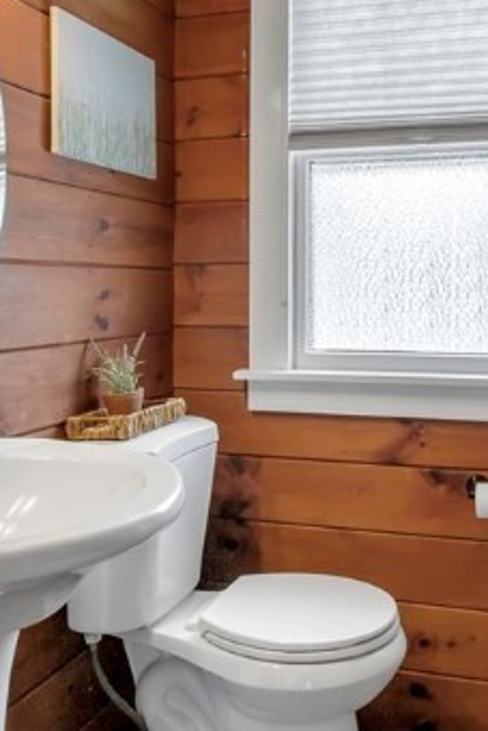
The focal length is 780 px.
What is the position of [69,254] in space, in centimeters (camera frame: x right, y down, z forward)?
(-37, -25, 175)

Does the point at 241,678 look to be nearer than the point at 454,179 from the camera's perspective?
Yes

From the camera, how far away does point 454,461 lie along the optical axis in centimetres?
191

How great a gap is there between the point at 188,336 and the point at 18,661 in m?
0.87

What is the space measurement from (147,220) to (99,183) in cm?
23

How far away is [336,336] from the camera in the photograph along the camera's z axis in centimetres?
204

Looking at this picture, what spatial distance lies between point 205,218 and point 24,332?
2.22ft

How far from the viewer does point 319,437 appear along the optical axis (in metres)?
2.03

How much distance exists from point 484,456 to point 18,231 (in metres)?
1.17

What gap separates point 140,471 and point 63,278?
65 centimetres

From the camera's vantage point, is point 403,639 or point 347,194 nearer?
point 403,639

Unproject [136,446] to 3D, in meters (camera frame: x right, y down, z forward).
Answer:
(-0.21, 0.16, 1.68)

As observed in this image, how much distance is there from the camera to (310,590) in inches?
69.1

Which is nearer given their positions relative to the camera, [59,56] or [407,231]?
[59,56]

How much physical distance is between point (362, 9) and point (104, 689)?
171 centimetres

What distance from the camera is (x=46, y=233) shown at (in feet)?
5.49

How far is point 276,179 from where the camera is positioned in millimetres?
2012

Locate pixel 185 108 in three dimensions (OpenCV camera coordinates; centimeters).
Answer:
(-16, -71, 211)

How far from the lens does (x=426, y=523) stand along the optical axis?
195cm

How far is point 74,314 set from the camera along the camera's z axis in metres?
1.78

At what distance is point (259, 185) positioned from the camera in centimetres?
203
